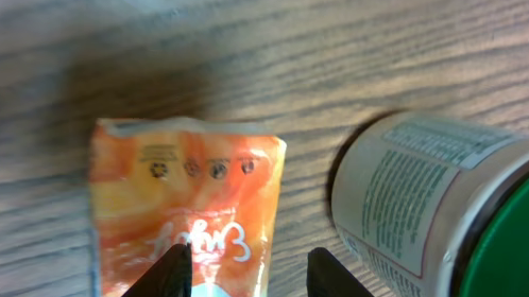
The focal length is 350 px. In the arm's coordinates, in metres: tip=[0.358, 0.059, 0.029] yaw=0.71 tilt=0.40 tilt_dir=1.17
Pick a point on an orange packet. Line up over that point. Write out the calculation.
Orange packet: at (186, 175)
Spot straight below the gripper: (249, 259)
Gap right in the picture ≈ -0.016 m
Gap up in the picture ≈ 0.026 m
Picture right, in the arm's axes = (cos(yaw), sin(yaw)) = (cos(0.71), sin(0.71)) = (0.758, 0.652)
Picture up, in the arm's axes = (-sin(yaw), cos(yaw)) = (-0.652, 0.758)
Move = gap right * picture right + gap up * picture up = -0.016 * (0.758, 0.652) + 0.026 * (-0.652, 0.758) = (-0.029, 0.009) m
Target = tip + move = (0.358, 0.059) + (-0.029, 0.009) = (0.329, 0.068) m
Distance to move = sqrt((-0.029)^2 + 0.009^2) = 0.030 m
Lined up to begin with (within 0.02 m)? 0.030 >= 0.02, so no
